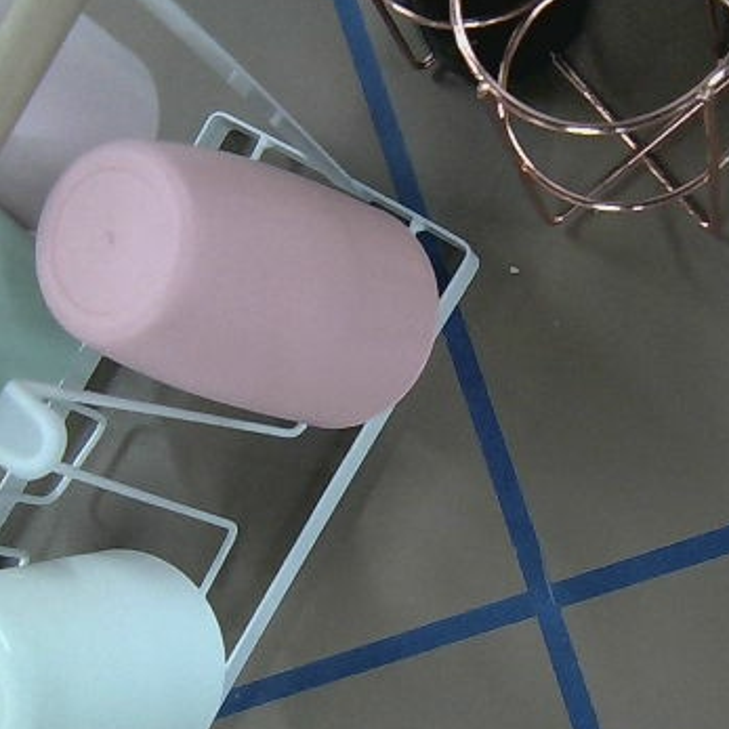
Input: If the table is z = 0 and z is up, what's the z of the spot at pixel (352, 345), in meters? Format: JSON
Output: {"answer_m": 0.100}
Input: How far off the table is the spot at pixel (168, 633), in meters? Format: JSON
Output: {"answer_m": 0.104}
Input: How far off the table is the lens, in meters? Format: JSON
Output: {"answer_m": 0.370}
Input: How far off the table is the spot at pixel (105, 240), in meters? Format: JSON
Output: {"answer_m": 0.157}
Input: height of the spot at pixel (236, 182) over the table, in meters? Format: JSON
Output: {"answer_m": 0.143}
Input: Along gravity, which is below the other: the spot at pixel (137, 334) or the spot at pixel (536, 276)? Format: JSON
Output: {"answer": "spot at pixel (536, 276)"}
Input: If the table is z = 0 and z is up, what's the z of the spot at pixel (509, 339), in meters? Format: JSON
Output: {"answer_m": 0.000}
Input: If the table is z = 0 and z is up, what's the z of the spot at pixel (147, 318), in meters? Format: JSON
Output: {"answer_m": 0.154}
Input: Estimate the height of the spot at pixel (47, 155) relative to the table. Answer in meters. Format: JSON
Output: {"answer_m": 0.108}
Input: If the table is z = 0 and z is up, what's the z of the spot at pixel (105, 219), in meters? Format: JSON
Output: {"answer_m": 0.157}
